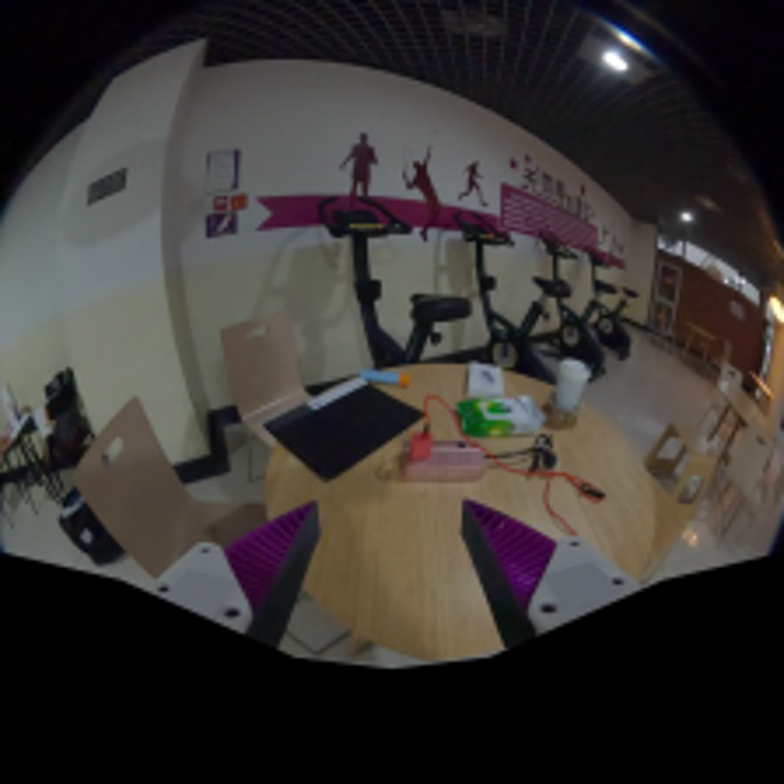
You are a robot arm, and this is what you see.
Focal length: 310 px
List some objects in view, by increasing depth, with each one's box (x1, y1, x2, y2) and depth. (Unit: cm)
1. pink power strip: [402, 441, 486, 483]; 57.0 cm
2. black mat: [266, 385, 424, 480]; 65.5 cm
3. green wipes pack: [455, 396, 546, 438]; 69.2 cm
4. plastic cup: [556, 360, 592, 413]; 69.8 cm
5. white box: [469, 364, 504, 399]; 86.9 cm
6. wooden chair: [220, 312, 308, 448]; 133.7 cm
7. black exercise bike: [318, 196, 472, 368]; 163.4 cm
8. black exercise bike: [455, 214, 556, 385]; 226.1 cm

